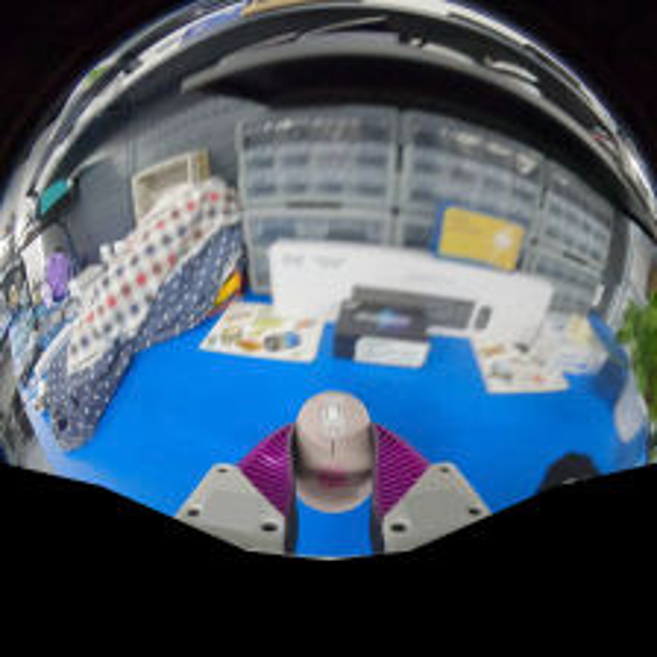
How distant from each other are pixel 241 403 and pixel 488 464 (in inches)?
13.38

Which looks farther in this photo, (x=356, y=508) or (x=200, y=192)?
(x=200, y=192)

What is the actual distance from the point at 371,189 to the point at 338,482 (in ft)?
1.37

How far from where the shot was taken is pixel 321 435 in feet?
0.41

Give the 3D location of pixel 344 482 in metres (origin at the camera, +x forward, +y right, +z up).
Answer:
(0.127, 0.009, -0.088)

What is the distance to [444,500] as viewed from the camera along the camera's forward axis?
7.0 cm

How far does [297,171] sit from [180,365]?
393 millimetres

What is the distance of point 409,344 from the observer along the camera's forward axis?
0.36 meters

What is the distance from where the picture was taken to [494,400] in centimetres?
32.1

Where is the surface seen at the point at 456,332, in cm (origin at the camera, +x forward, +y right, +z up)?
(43.8, 23.6, -1.0)

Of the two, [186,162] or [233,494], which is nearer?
[233,494]

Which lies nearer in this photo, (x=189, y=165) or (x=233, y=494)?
(x=233, y=494)

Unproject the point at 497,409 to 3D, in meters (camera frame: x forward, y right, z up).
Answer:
(0.308, 0.251, -0.122)

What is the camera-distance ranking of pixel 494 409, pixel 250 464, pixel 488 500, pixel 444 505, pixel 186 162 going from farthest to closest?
pixel 186 162, pixel 494 409, pixel 488 500, pixel 250 464, pixel 444 505

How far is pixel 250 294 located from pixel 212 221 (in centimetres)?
19.1

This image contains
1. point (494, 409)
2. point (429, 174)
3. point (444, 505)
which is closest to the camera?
point (444, 505)

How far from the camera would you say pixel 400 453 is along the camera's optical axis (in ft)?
0.36

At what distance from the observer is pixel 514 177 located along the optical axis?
29.9cm

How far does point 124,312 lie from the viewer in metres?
0.35

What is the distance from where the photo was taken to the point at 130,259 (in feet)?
1.13

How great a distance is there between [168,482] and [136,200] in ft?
2.44

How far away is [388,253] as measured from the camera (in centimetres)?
39.0

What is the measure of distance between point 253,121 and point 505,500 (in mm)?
689
